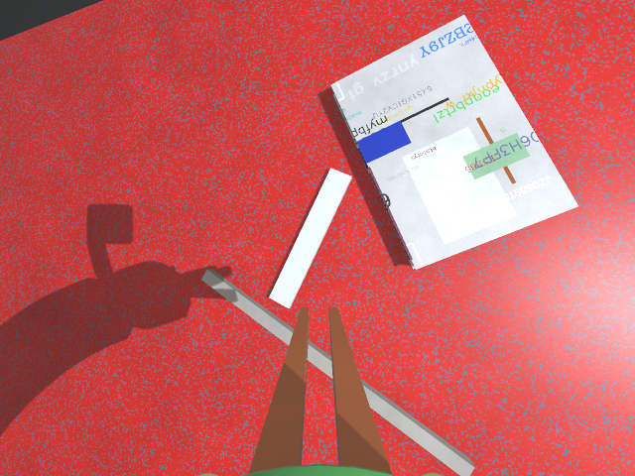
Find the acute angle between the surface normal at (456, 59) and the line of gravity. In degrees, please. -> 0
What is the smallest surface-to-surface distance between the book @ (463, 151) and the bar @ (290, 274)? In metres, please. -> 0.015
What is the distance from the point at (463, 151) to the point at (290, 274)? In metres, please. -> 0.176
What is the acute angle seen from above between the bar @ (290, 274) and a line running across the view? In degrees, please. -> 64
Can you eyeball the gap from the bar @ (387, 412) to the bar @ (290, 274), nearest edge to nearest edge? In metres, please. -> 0.012
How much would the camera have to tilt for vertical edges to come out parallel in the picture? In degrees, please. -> 77
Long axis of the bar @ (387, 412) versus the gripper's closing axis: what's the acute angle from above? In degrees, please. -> 33
